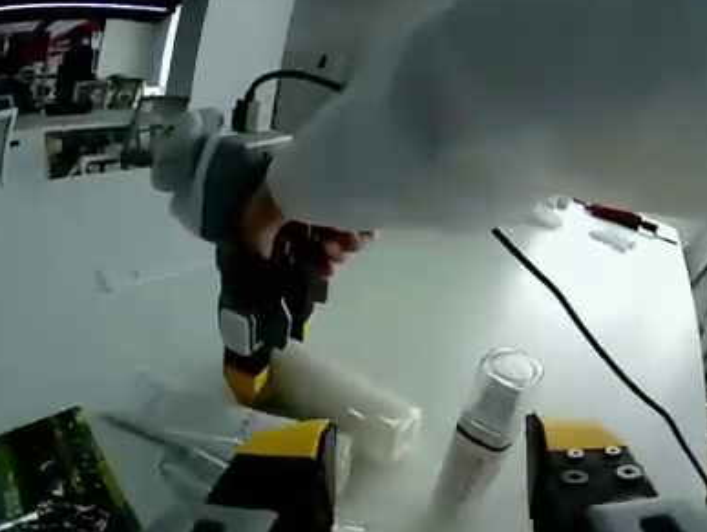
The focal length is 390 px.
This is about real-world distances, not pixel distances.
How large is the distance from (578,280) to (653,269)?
1.047ft

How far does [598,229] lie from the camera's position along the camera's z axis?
0.973 m

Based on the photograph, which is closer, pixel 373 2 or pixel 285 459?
pixel 285 459

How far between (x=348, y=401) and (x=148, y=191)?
2.246 feet

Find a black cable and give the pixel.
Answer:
(614, 370)

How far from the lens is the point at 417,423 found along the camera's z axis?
246 millimetres

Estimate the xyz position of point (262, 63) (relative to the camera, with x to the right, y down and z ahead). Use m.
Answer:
(-0.779, -1.534, 2.659)

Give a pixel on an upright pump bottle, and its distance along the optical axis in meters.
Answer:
(483, 428), 0.166 meters

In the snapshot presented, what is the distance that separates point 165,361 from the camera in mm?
304

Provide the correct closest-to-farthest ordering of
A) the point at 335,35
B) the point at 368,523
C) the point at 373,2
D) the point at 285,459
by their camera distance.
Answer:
1. the point at 285,459
2. the point at 368,523
3. the point at 373,2
4. the point at 335,35

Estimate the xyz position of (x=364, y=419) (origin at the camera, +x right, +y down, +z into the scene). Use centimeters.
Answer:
(0.4, 9.8, 23.4)

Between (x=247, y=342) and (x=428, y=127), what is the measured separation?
0.163 meters

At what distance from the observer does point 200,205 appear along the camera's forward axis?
0.207m

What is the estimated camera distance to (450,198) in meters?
0.122

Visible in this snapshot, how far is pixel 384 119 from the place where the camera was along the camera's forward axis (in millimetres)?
119

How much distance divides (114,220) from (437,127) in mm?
631

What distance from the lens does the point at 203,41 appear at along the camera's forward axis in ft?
7.412

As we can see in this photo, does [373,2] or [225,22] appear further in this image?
[373,2]

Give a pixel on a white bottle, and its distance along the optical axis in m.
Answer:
(349, 399), 0.247 m

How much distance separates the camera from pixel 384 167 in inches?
5.06
